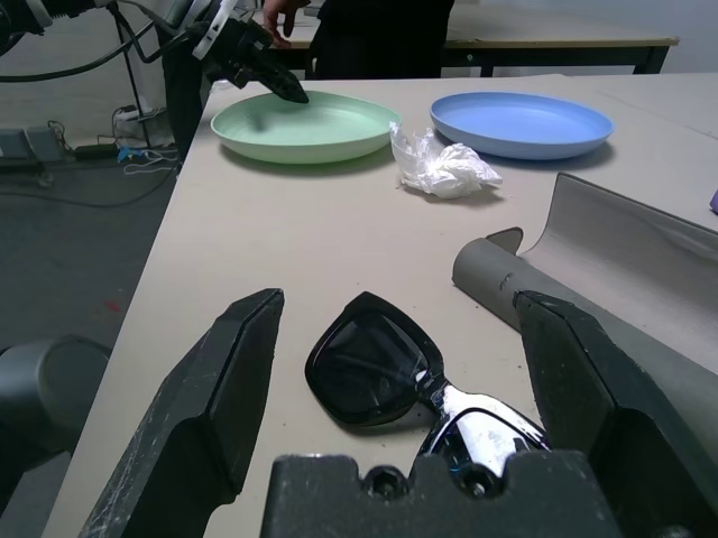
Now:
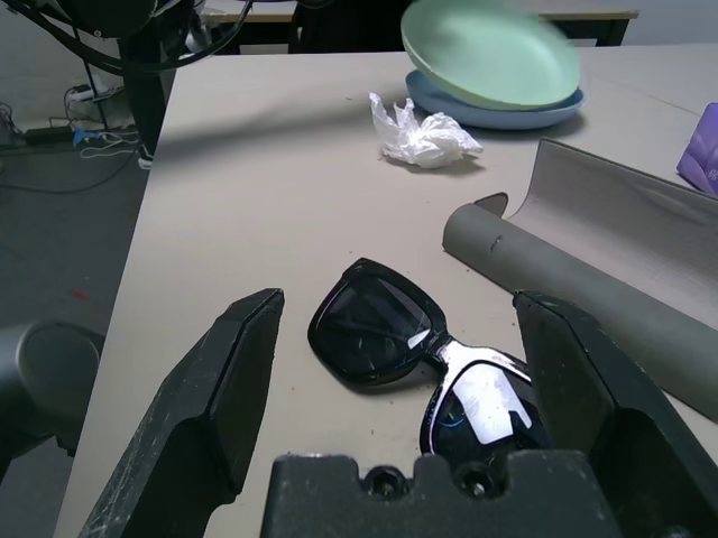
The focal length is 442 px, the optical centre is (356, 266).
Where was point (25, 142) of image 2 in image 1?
[74, 158]
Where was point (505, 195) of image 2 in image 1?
[519, 230]
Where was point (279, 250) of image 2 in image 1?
[287, 279]
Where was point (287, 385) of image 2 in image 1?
[280, 420]
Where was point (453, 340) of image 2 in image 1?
[449, 384]
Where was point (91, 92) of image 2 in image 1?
[137, 112]
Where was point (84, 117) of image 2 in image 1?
[129, 135]
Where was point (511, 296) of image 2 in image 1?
[519, 336]
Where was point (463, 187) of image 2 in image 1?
[480, 219]
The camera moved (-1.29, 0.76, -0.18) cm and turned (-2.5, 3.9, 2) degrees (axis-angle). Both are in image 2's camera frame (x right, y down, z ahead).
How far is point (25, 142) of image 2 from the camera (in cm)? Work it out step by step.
Same point in image 1: (74, 158)
Lens distortion: small
Without the rotation = (74, 158) rotated by (2.5, -3.9, -2) degrees = (22, 143)
Parallax in x = 22 - 25 = -3 px, too small to triangulate
Depth by eye ≈ 230.2 cm
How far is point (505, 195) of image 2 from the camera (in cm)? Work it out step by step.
Same point in image 1: (519, 230)
Lens distortion: small
Without the rotation = (519, 230) rotated by (2.5, -3.9, -2) degrees = (485, 206)
Parallax in x = 485 - 505 = -20 px
Pixels from centre = 485 - 356 = 129 px
Depth = (focal length · move right - pixels from centre · move ahead) / parallax = (442 · (-1.29) - 129 · (-0.18)) / (-20) = (-570.18 - (-23.22)) / (-20) = -546.96 / (-20) = 27.3 cm
